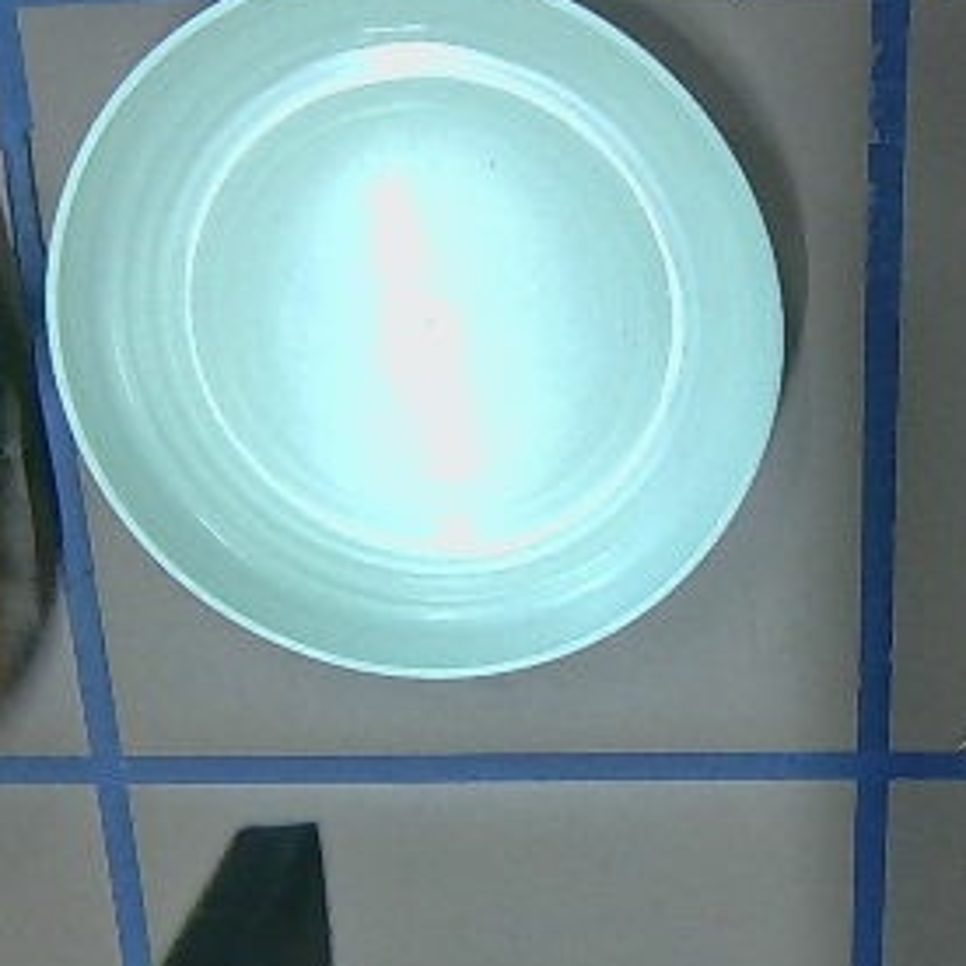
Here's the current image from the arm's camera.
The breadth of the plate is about 195 mm.
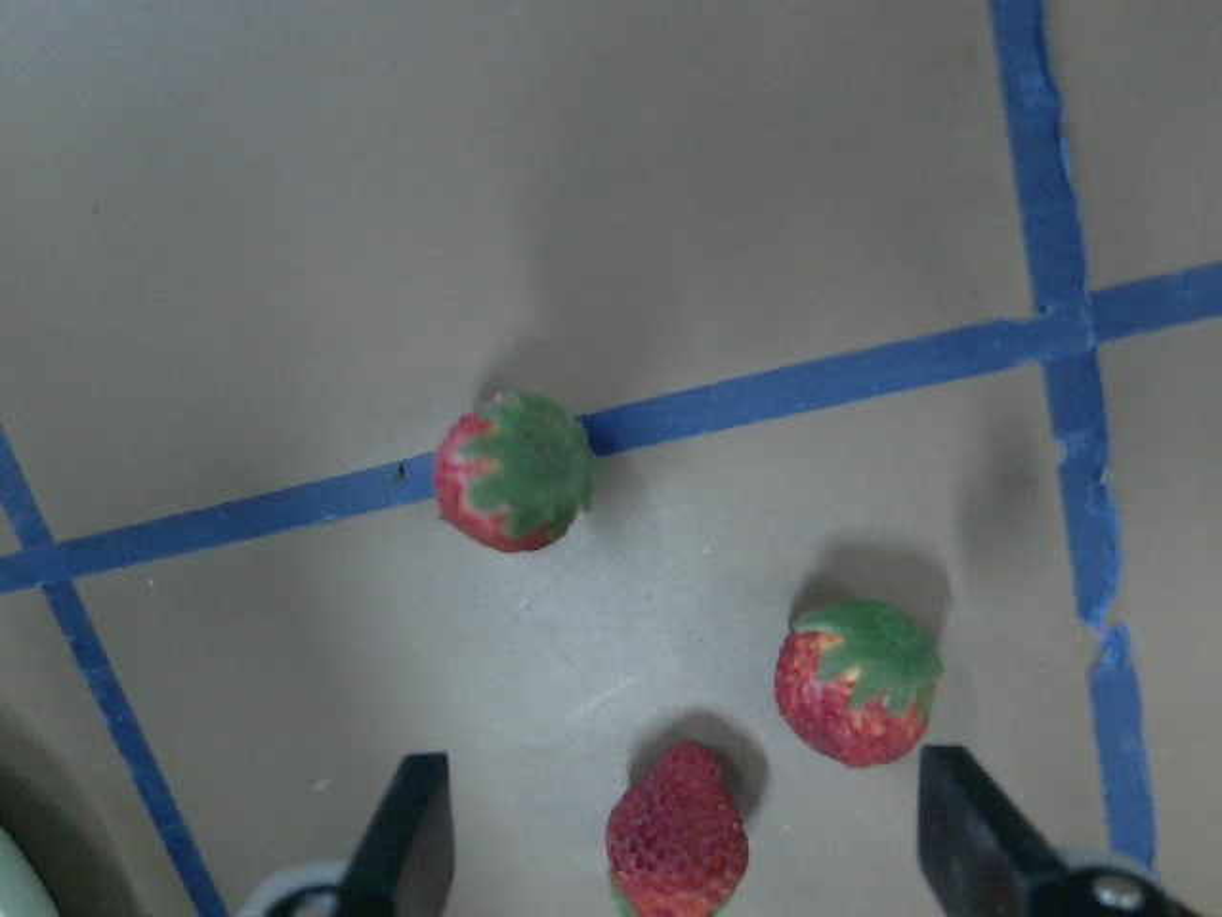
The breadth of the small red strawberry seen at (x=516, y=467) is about 29 mm.
